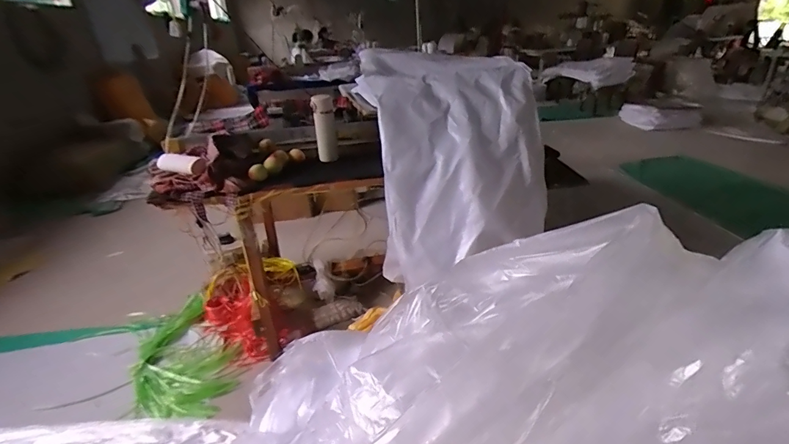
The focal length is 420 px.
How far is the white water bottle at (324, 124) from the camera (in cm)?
140.0
